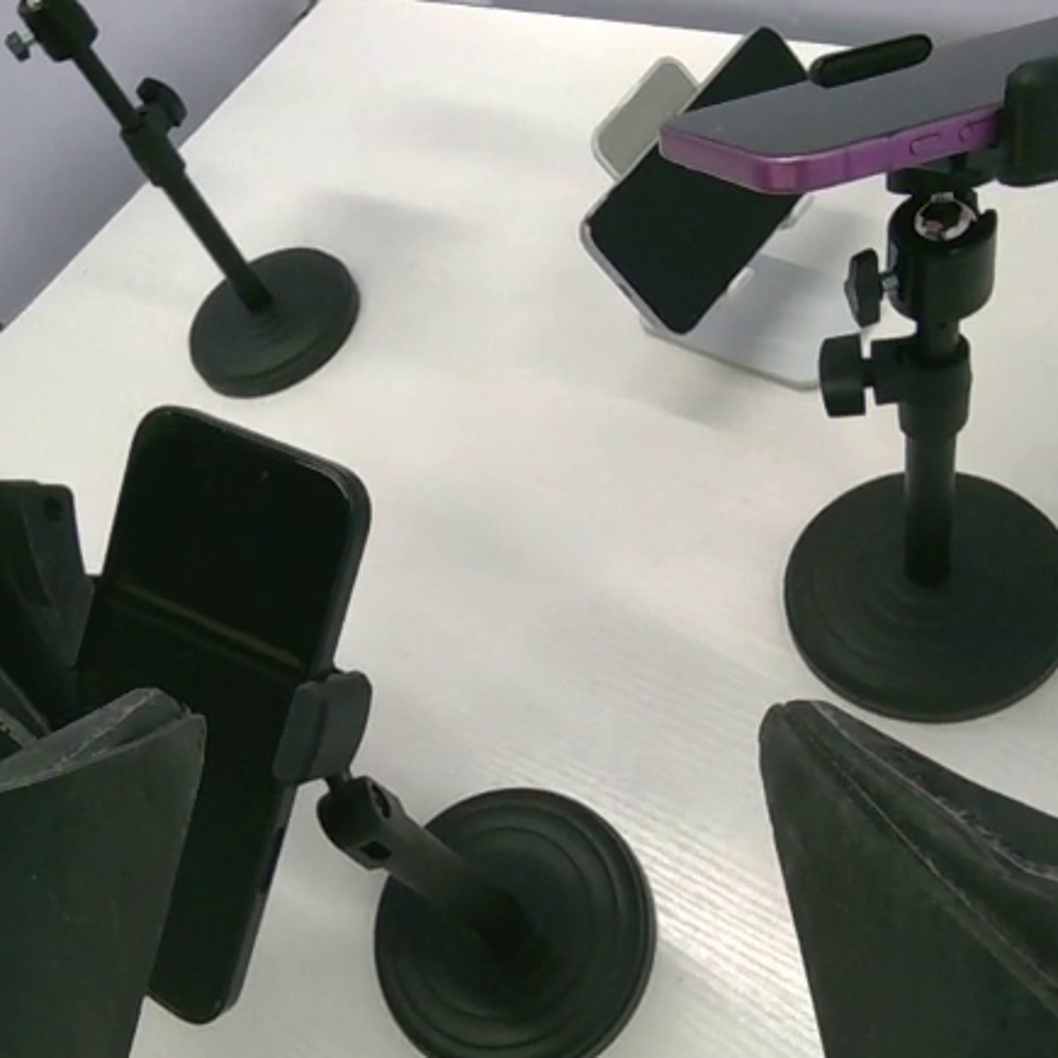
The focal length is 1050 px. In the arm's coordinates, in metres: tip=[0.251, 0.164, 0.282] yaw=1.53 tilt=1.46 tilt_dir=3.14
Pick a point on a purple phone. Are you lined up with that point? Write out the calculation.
Purple phone: at (794, 139)
Where the gripper would land if lowered vertically: (738, 1039)
Offset right in the picture ≈ 0.063 m
Offset up in the picture ≈ 0.138 m
Picture right, in the arm's axes = (cos(yaw), sin(yaw)) = (cos(1.53), sin(1.53)) = (0.041, 0.999)
Picture up, in the arm's axes = (-sin(yaw), cos(yaw)) = (-0.999, 0.041)
Move = offset right × picture right + offset up × picture up = 0.063 × (0.041, 0.999) + 0.138 × (-0.999, 0.041) = (-0.135, 0.069) m
Goal = tip + move = (0.251, 0.164) + (-0.135, 0.069) = (0.116, 0.233) m
Distance to move = √((-0.135)² + 0.069²) = 0.152 m
Lined up (within 0.02 m)? 0.152 ≥ 0.02, so no
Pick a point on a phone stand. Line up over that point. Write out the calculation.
Phone stand: at (514, 918)
Where the gripper would land if lowered vertically: (738, 1039)
Offset right in the picture ≈ -0.076 m
Offset up in the picture ≈ 0.044 m
Picture right, in the arm's axes = (cos(yaw), sin(yaw)) = (cos(1.53), sin(1.53)) = (0.041, 0.999)
Picture up, in the arm's axes = (-sin(yaw), cos(yaw)) = (-0.999, 0.041)
Move = offset right × picture right + offset up × picture up = -0.076 × (0.041, 0.999) + 0.044 × (-0.999, 0.041) = (-0.047, -0.074) m
Goal = tip + move = (0.251, 0.164) + (-0.047, -0.074) = (0.204, 0.090) m
Distance to move = √((-0.047)² + (-0.074)²) = 0.088 m
Already lined up (within 0.02 m)? 0.088 ≥ 0.02, so no
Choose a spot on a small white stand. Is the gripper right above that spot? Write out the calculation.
Small white stand: at (764, 329)
Where the gripper would land if lowered vertically: (738, 1039)
Offset right in the picture ≈ 0.056 m
Offset up in the picture ≈ 0.324 m
Picture right, in the arm's axes = (cos(yaw), sin(yaw)) = (cos(1.53), sin(1.53)) = (0.041, 0.999)
Picture up, in the arm's axes = (-sin(yaw), cos(yaw)) = (-0.999, 0.041)
Move = offset right × picture right + offset up × picture up = 0.056 × (0.041, 0.999) + 0.324 × (-0.999, 0.041) = (-0.321, 0.069) m
Goal = tip + move = (0.251, 0.164) + (-0.321, 0.069) = (-0.070, 0.233) m
Distance to move = √((-0.321)² + 0.069²) = 0.328 m
Lined up (within 0.02 m)? 0.328 ≥ 0.02, so no
